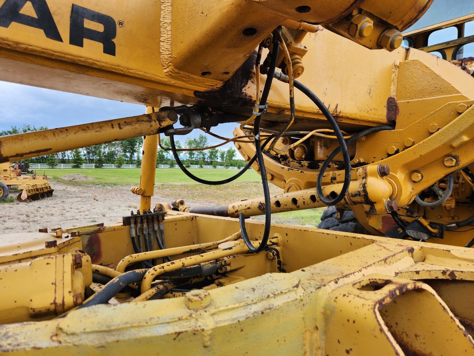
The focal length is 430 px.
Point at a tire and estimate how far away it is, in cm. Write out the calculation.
Location: (341, 223)
Endpoints: (321, 217), (371, 234)
Span in pixels = sqrt((371 - 321)**2 + (234 - 217)**2) = 53 px
Physical span ~ 39.8 cm
Distance from the camera = focal length * physical span / span in pixels = 430 * 39.8 / 53 = 322.9 cm
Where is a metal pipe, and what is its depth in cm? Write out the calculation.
Location: (192, 262)
Endpoints: (142, 279), (272, 238)
Span in pixels = sqrt((272 - 142)**2 + (279 - 238)**2) = 136 px
Physical span ~ 47.3 cm
Distance from the camera = focal length * physical span / span in pixels = 430 * 47.3 / 136 = 149.6 cm
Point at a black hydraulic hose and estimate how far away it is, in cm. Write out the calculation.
Location: (261, 160)
Endpoints: (255, 251), (280, 27)
Span in pixels = sqrt((280 - 255)**2 + (251 - 27)**2) = 225 px
Physical span ~ 73.3 cm
Distance from the camera = focal length * physical span / span in pixels = 430 * 73.3 / 225 = 140.1 cm
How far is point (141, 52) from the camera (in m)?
1.215
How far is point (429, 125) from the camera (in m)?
1.889
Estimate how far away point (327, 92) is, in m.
1.766
